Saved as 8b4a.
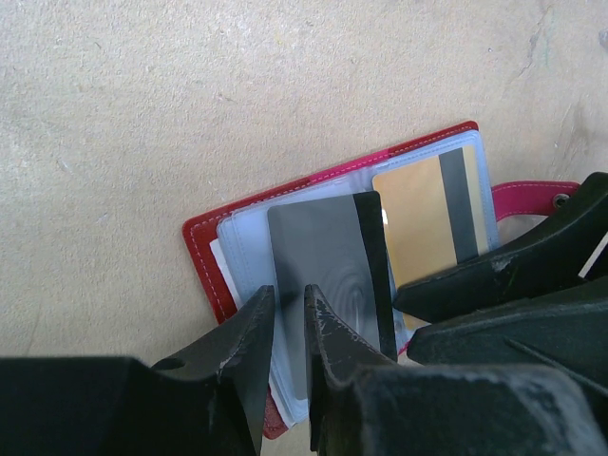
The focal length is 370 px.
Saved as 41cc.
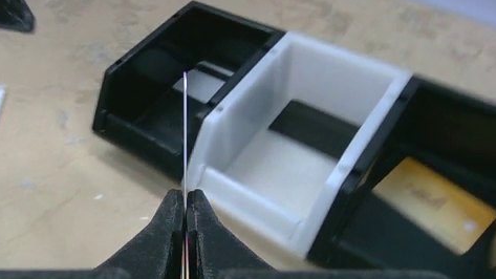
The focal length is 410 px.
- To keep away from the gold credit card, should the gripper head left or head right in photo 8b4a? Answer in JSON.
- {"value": "left"}
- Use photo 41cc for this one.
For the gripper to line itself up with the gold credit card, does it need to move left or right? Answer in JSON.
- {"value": "right"}
